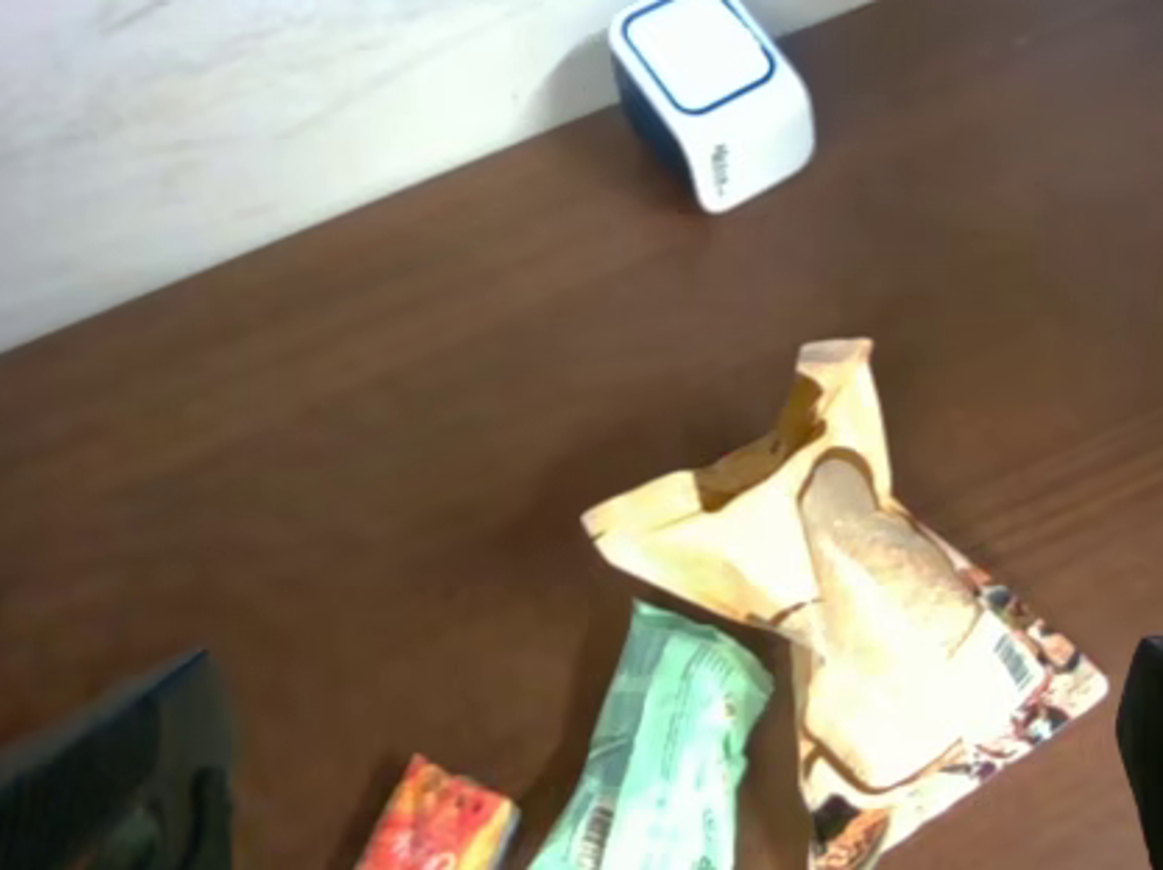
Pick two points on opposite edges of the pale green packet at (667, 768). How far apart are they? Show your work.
Physical size ≈ 6.3 cm
Edge pixels: (593, 739), (736, 796)
Apparent size = √((736 - 593)² + (796 - 739)²) = 154 px
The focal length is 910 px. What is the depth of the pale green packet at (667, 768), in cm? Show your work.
Distance = focal length · physical size / apparent size = 910 · 6.3 / 154 = 37.2 cm
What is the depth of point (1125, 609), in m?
0.408
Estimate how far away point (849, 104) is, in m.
0.630
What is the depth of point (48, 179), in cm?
52.6
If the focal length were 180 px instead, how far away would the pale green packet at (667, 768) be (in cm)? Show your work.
Distance = focal length · physical size / apparent size = 180 · 6.3 / 154 = 7.4 cm
